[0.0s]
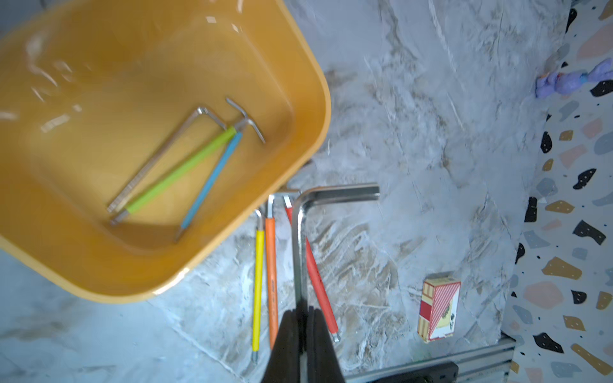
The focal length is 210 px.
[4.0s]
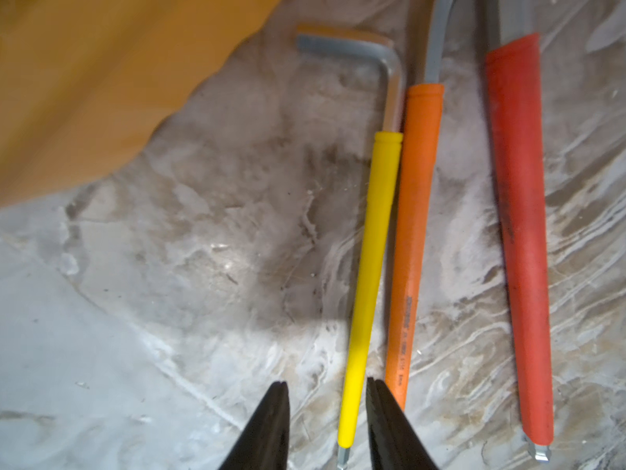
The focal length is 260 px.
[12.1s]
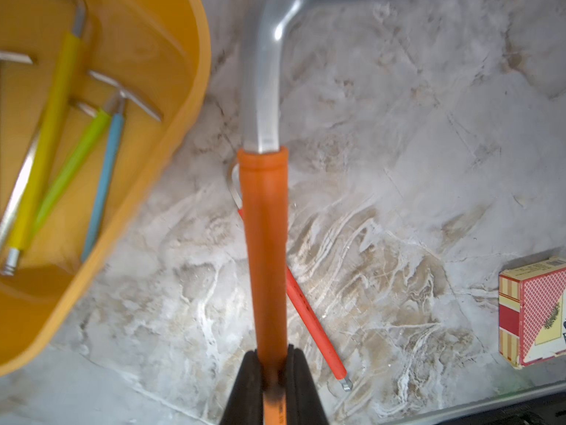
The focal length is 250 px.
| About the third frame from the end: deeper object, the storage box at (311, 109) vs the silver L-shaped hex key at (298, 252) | the storage box |
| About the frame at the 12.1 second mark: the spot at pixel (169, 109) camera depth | 7.2 inches |
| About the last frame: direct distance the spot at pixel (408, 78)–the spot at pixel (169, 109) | 7.6 inches |
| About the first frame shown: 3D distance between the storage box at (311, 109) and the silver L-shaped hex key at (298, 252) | 6.5 inches |
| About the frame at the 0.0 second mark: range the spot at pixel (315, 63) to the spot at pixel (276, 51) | 2.0 inches |
